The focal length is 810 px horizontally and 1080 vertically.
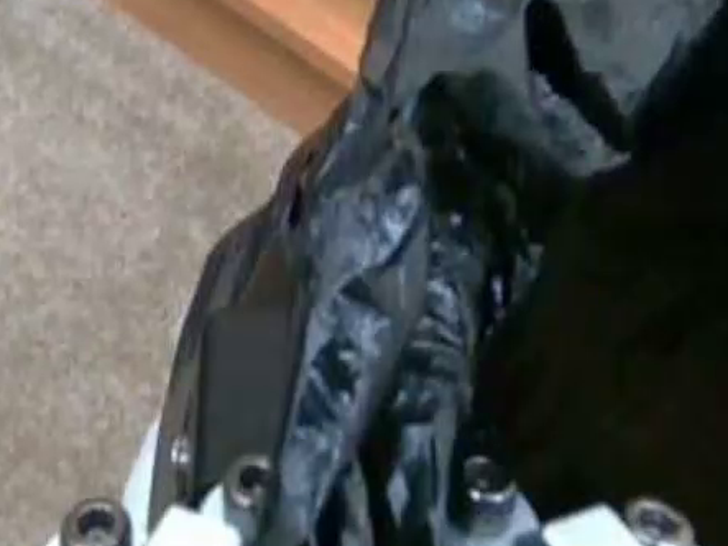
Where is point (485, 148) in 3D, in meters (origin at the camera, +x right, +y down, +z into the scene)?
(0.016, -0.012, 0.111)

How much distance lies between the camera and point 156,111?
0.578 meters

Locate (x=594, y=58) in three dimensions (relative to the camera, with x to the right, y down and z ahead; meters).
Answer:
(0.028, -0.020, 0.106)

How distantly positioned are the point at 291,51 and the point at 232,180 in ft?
0.268

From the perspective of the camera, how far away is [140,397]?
450 millimetres

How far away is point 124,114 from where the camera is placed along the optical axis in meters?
0.564

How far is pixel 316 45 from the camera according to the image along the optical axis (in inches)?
22.44

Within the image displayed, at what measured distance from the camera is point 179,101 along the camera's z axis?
59.2cm

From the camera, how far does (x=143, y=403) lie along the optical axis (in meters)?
0.448

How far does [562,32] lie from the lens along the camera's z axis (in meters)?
0.106

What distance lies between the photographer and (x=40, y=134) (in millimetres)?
525

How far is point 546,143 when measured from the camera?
11.0 centimetres

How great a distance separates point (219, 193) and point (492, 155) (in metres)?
0.462

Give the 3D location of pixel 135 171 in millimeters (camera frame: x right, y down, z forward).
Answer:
(-157, -52, 539)
